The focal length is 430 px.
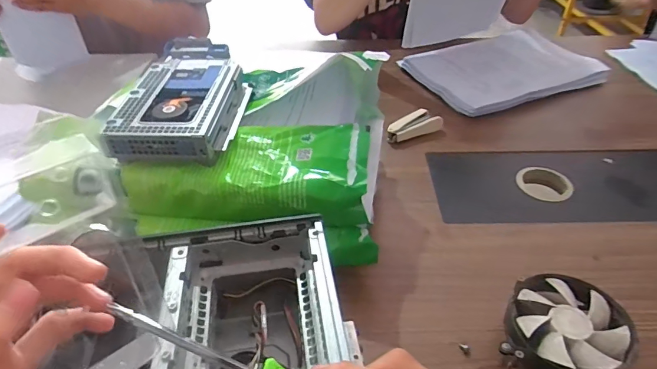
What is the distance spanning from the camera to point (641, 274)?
49.3 centimetres

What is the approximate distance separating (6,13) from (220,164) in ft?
2.144

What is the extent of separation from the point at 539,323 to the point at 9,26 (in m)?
0.987

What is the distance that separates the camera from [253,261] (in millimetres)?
411

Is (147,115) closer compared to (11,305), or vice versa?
(11,305)

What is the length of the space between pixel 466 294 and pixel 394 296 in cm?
7.4

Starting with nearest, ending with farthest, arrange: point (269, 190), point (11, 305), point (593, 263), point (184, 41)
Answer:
point (11, 305)
point (269, 190)
point (593, 263)
point (184, 41)

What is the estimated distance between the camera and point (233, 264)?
0.409 m

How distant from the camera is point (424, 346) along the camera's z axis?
0.421 m

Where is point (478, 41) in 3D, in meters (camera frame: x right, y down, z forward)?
(0.334, -0.318, 0.958)

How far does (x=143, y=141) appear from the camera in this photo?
17.11 inches

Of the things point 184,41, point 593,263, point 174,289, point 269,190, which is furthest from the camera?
point 184,41

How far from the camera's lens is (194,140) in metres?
0.430

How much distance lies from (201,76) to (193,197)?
170 millimetres

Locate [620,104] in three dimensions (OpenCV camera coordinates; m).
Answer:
(0.566, -0.156, 0.835)

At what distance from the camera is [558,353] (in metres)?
0.336

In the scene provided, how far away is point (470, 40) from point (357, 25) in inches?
10.94

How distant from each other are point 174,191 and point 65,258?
229mm

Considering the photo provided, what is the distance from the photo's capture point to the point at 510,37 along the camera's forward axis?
97.9 centimetres

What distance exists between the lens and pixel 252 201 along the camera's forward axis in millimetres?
438

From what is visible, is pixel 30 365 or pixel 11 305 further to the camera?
pixel 30 365

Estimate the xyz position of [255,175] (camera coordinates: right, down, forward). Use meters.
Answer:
(-0.075, -0.009, 0.440)

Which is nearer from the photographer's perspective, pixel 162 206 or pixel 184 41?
pixel 162 206
